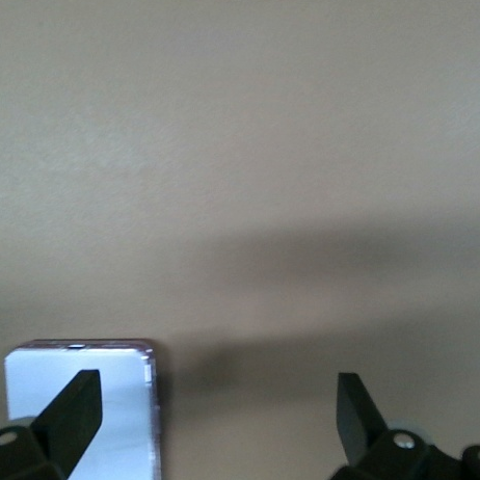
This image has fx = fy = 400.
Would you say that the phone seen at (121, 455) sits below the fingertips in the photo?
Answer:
Yes.
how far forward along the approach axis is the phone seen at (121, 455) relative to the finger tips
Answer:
~4 cm.
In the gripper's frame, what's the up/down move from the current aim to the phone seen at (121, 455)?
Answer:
Down by 6 cm.
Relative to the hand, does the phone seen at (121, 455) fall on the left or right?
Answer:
Left.
